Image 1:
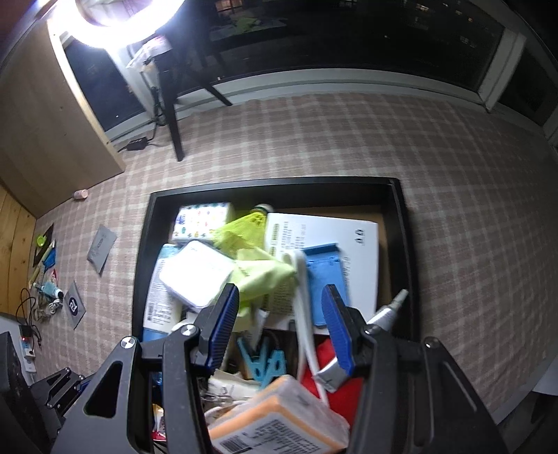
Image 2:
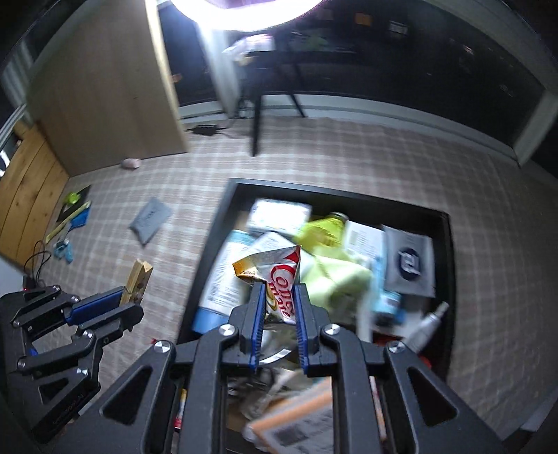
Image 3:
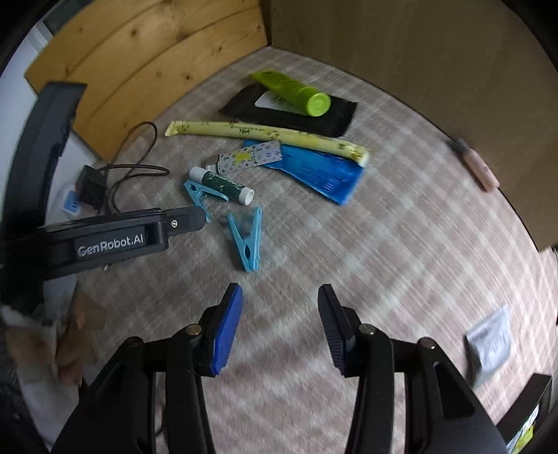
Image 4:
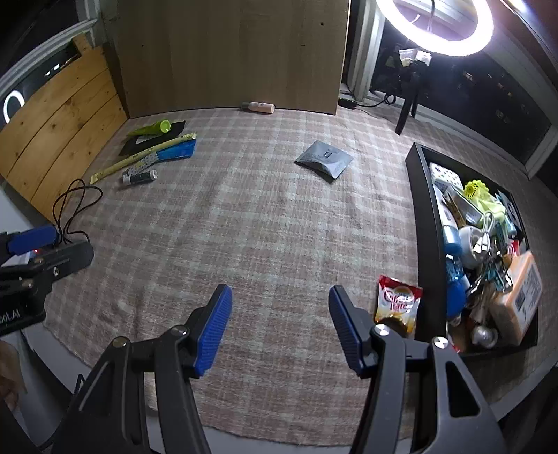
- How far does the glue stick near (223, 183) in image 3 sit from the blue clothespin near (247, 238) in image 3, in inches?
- It comes to 2.1 in.
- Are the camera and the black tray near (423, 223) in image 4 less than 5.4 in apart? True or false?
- False.
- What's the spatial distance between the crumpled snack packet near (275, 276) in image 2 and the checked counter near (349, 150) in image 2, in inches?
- Estimated: 11.9 in.
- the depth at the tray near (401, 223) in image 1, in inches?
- 7.9 in or so.
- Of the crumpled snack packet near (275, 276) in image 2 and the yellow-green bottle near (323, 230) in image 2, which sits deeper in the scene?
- The farther one is the yellow-green bottle.
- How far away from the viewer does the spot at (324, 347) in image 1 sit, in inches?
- Its depth is about 7.1 in.
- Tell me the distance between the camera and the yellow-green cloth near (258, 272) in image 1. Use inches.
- The yellow-green cloth near (258, 272) in image 1 sits about 6.7 in away.
